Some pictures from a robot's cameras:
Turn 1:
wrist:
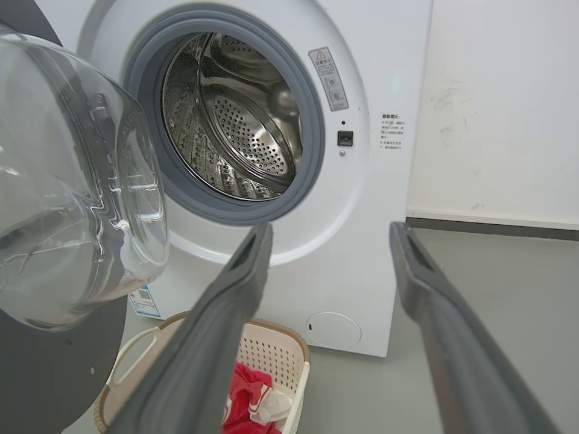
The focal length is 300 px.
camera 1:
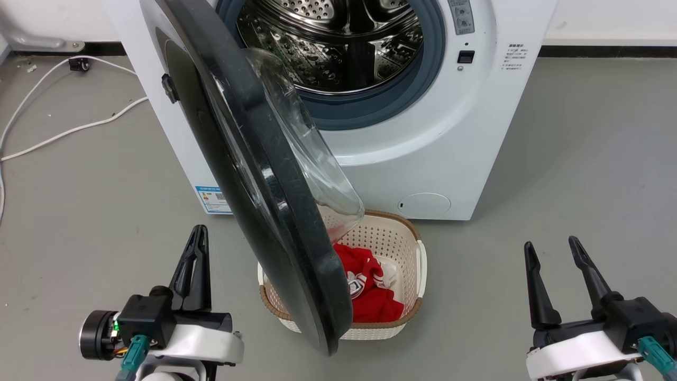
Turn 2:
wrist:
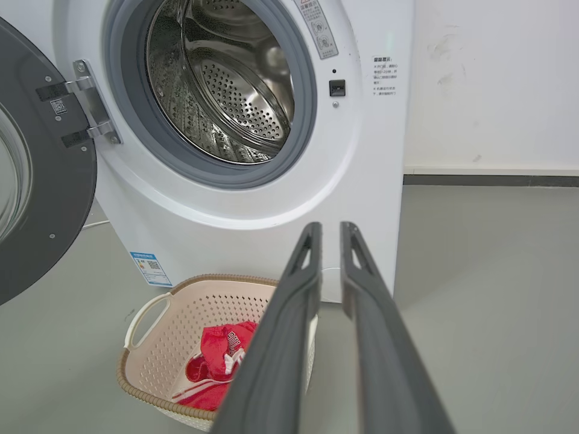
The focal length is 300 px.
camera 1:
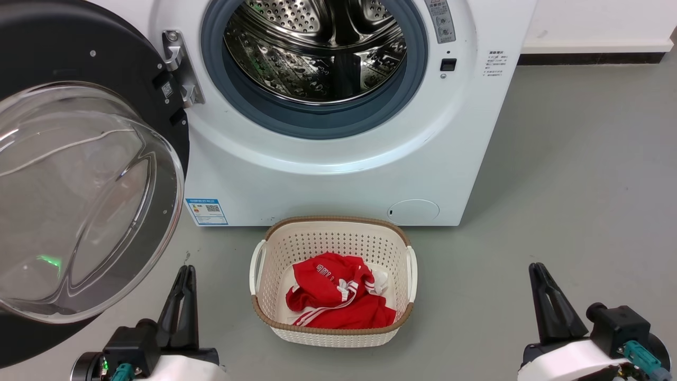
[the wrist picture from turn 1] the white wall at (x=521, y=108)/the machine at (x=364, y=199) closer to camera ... machine
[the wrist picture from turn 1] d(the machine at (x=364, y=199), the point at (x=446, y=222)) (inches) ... 29.6
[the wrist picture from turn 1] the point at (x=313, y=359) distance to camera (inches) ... 26.1
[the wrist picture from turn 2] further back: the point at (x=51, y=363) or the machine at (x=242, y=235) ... point at (x=51, y=363)
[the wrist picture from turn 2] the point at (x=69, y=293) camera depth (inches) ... 34.9
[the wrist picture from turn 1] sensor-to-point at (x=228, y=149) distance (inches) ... 36.1
